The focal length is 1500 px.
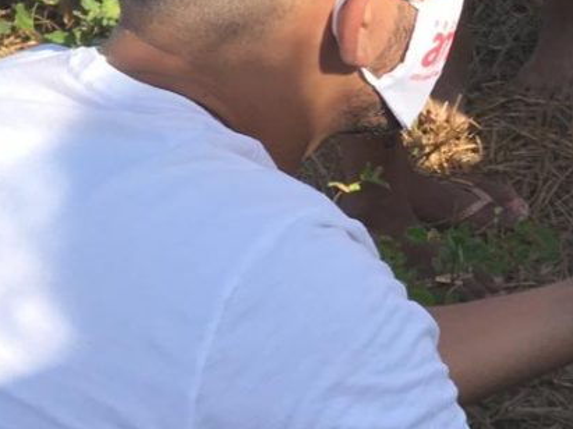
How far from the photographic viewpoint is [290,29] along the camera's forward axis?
1604 millimetres

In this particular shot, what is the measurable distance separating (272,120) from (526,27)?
2378mm

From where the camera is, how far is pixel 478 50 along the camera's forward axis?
3.88 metres

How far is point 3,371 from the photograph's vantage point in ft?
4.66

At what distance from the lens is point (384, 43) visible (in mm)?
1684

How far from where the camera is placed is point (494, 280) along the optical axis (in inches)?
122

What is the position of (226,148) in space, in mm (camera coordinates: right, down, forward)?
(-60, -67, 1512)

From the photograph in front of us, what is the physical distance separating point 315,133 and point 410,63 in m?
0.14

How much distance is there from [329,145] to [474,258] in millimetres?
623

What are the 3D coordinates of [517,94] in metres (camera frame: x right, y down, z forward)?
(0.57, -0.30, 3.68)

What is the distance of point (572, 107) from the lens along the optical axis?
3625mm

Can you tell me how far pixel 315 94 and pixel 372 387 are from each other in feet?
1.49

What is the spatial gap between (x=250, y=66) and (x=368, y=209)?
161 cm

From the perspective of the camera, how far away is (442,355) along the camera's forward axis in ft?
7.21

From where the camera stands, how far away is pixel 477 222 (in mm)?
3309

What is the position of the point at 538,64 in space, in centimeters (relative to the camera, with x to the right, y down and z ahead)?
(63, -37, 370)

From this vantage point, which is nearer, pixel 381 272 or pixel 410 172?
pixel 381 272

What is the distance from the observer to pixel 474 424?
9.53 feet

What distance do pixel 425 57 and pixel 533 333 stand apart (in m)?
0.55

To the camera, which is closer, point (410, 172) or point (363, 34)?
point (363, 34)
